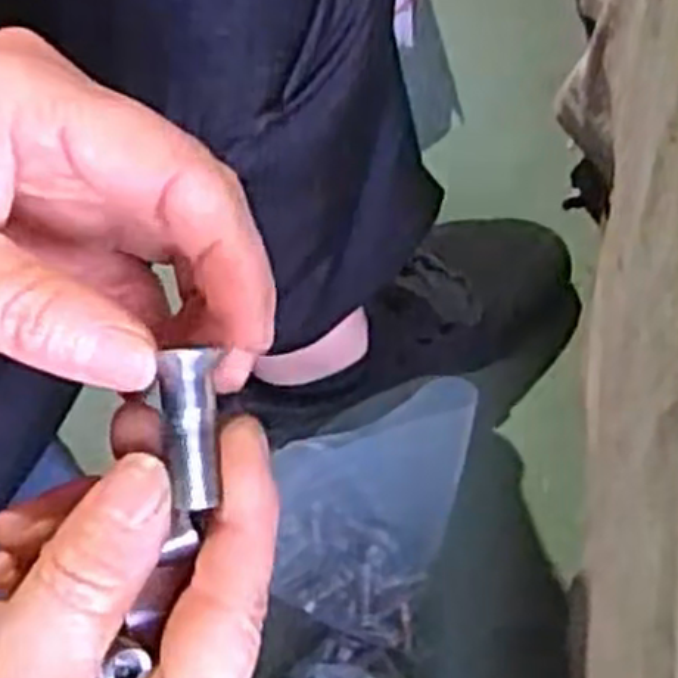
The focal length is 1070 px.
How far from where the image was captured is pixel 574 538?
64.5 cm

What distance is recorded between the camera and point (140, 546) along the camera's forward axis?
0.22 meters

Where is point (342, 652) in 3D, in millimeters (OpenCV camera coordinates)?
(2, 187, 635)

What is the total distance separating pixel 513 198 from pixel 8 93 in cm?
58.8

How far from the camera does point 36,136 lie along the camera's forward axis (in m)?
0.21

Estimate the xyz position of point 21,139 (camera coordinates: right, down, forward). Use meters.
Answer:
(-0.063, -0.040, 0.215)

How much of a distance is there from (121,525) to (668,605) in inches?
10.15

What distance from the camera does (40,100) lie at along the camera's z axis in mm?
214

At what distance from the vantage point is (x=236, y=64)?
0.34 meters

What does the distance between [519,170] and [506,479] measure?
232 millimetres

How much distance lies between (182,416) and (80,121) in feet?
0.21

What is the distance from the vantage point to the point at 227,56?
0.33 m

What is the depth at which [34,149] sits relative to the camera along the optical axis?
0.22 m

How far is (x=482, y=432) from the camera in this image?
0.69m

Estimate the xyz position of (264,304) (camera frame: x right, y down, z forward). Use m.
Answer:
(-0.015, -0.007, 0.223)

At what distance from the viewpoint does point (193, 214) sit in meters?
0.22

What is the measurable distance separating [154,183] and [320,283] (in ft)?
0.96
